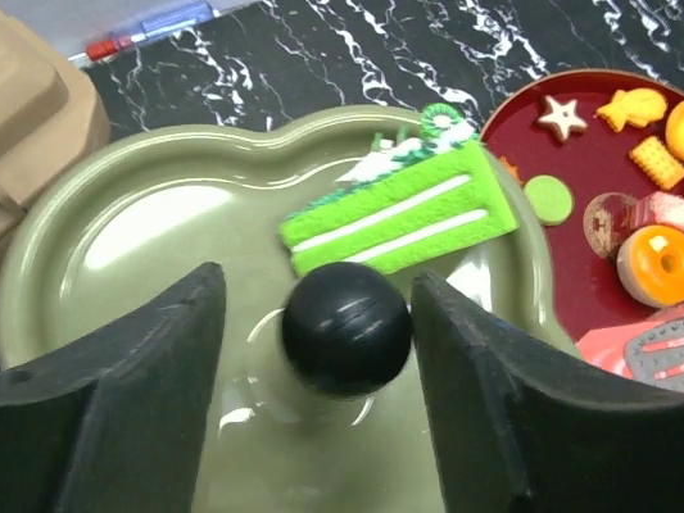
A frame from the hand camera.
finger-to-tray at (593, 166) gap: 0.437 m
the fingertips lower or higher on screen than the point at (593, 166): lower
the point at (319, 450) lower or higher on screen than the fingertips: lower
